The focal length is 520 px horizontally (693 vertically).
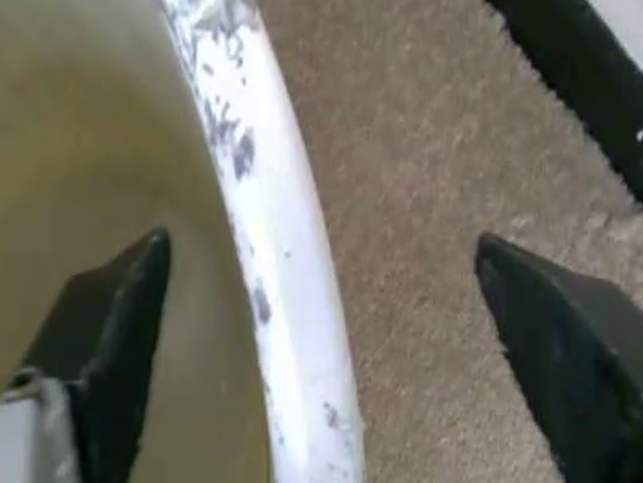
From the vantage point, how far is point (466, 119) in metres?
0.32

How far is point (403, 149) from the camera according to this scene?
1.037 ft

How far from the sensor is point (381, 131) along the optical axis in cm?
31.7

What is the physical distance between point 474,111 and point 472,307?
86 mm

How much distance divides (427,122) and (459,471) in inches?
6.06

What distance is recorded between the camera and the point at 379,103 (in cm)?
31.8

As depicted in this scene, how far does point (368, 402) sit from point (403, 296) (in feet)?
0.17

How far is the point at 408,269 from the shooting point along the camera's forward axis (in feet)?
1.03

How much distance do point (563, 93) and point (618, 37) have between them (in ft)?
0.13

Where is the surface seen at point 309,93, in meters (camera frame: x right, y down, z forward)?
(-0.008, -0.068, 0.321)

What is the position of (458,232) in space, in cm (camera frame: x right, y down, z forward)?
(7.9, -0.4, 31.4)

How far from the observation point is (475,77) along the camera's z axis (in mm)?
317

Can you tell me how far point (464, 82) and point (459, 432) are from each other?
0.15 m

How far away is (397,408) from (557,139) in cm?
14.8

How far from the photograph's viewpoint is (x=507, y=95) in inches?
12.45

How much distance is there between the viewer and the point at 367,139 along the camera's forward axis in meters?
0.32

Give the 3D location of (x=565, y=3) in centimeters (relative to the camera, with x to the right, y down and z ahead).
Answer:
(12.7, -9.3, 28.8)

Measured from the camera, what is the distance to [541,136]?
31.5cm
